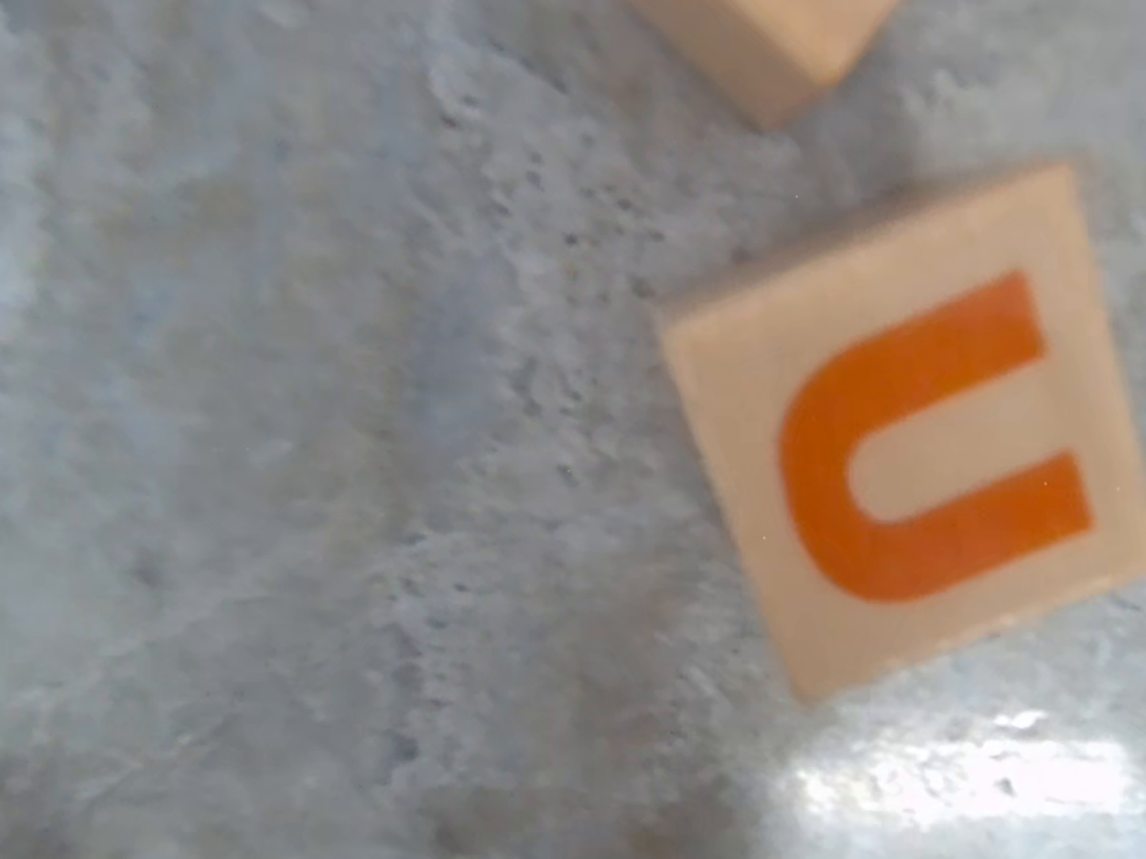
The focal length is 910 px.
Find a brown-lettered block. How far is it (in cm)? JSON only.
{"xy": [902, 370], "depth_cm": 6.3}
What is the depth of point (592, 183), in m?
0.088
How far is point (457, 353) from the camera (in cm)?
9.2
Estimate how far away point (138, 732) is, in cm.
10.4
